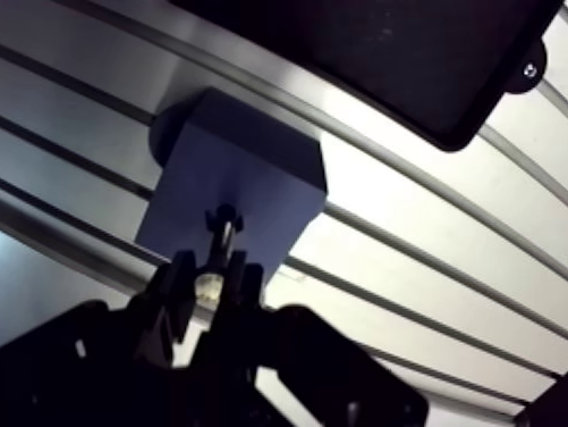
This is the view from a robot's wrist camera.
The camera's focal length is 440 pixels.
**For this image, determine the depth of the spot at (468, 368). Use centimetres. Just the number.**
36.7

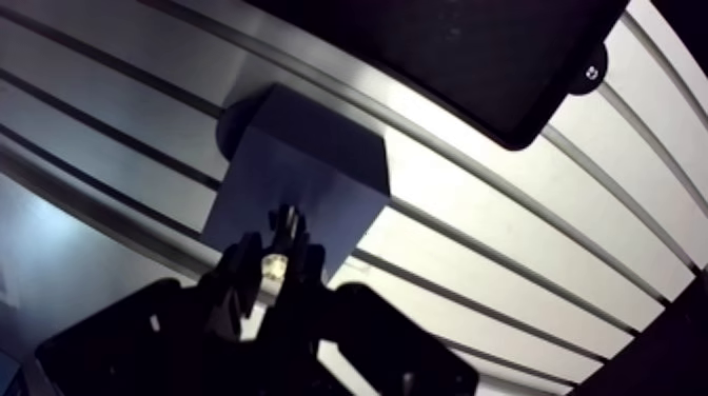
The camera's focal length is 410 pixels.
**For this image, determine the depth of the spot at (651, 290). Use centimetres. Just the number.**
32.6

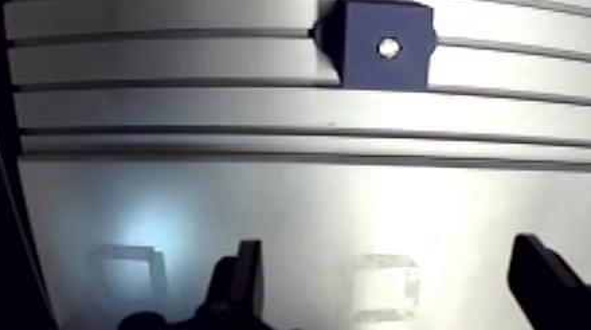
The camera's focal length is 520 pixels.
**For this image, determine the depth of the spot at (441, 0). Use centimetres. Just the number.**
46.8

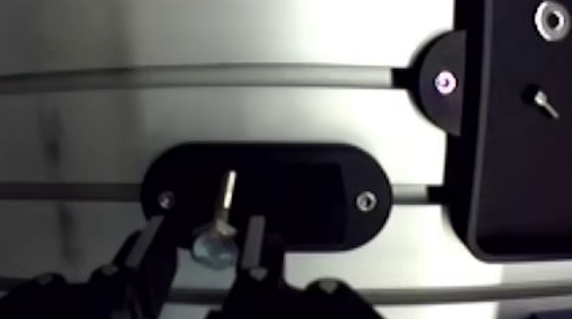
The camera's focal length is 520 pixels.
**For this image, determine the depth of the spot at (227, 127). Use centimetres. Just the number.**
21.2

